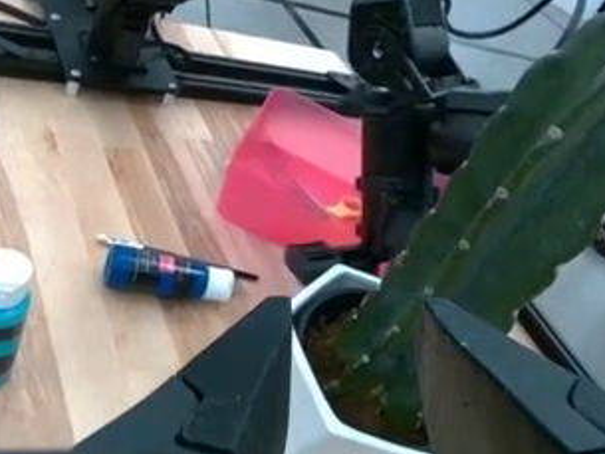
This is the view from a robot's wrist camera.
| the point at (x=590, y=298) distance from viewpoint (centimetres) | 266.2 |
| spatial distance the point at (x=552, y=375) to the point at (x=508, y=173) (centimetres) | 22.1 |
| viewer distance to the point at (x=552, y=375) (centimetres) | 7.4 |
